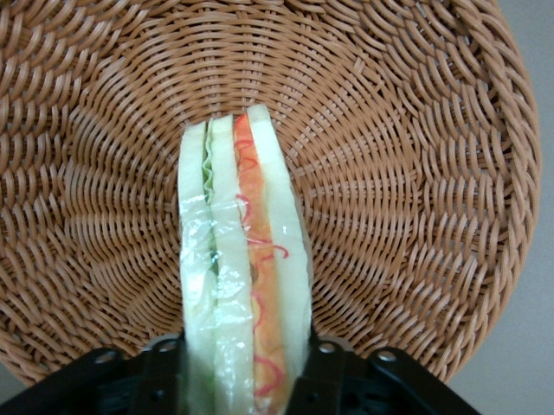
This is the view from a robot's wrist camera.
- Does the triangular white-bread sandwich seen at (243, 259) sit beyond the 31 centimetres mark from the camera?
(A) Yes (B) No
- B
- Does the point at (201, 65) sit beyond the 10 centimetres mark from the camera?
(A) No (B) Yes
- B
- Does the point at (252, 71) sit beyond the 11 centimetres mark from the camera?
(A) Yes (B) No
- A
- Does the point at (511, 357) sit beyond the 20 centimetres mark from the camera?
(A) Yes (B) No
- A
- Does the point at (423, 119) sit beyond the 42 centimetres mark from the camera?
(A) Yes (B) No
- B
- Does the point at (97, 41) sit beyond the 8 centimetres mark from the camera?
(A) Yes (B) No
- A
